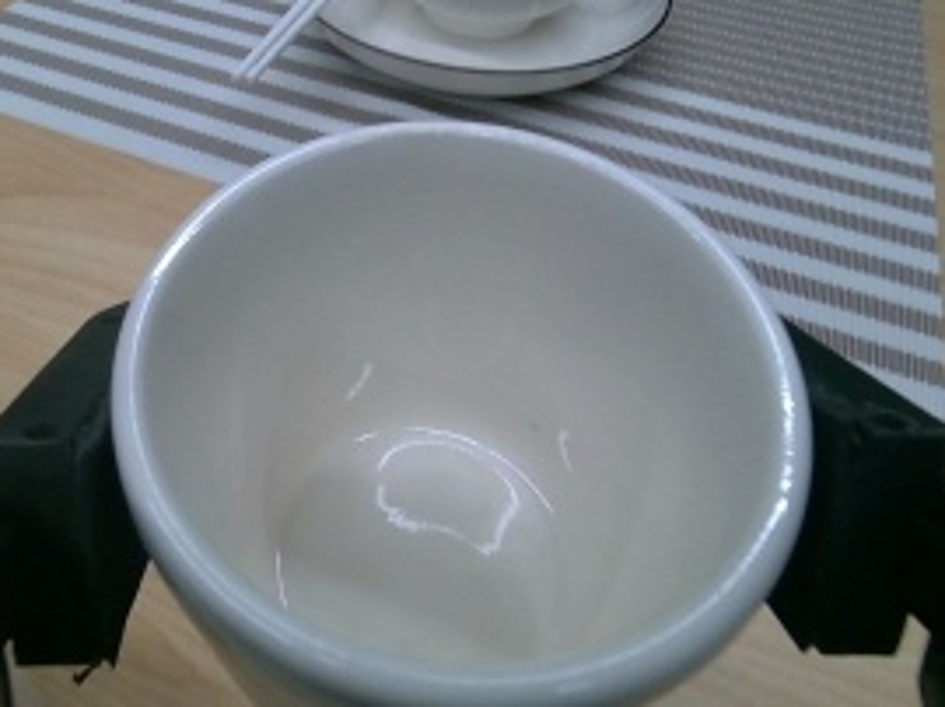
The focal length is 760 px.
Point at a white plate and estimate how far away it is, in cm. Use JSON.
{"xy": [463, 68], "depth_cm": 31.7}
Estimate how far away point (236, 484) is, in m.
0.09
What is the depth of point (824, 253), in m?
0.29
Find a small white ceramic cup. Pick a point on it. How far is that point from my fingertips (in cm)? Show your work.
Where the fingertips would meet: at (422, 331), depth ≈ 11.2 cm
Small white ceramic cup: at (460, 400), depth ≈ 11.9 cm
Ahead = object depth - fingertip depth = 11.9 - 11.2 = 0.7 cm
Right of the fingertips ≈ 0.6 cm
Down from the fingertips ≈ 1.1 cm
Straight-line distance = √(ahead² + right² + down²) = √(0.7² + 0.6² + 1.1²) = 1.4 cm
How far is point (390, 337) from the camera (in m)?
0.11
